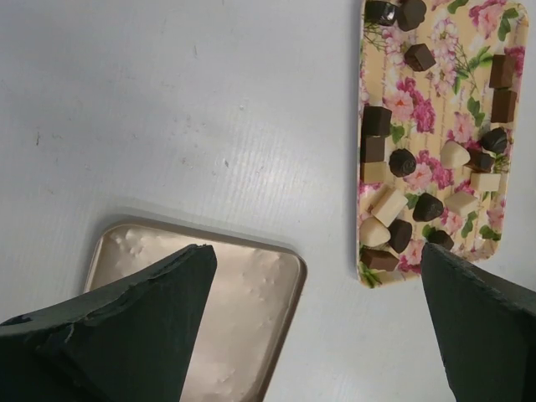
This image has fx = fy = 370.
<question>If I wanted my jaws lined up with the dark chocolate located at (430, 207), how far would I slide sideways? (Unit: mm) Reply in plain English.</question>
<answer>The left-right offset of the dark chocolate located at (430, 207) with respect to the end effector is 122 mm right.</answer>
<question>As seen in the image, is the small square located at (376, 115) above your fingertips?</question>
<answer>Yep.</answer>
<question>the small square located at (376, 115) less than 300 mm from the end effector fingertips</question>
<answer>yep</answer>
